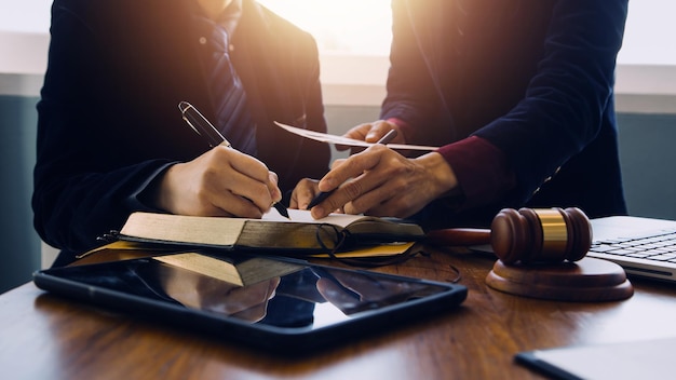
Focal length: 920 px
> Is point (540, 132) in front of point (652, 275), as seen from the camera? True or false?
False.
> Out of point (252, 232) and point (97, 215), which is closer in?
Point (252, 232).
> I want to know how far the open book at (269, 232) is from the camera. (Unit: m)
0.71 meters.
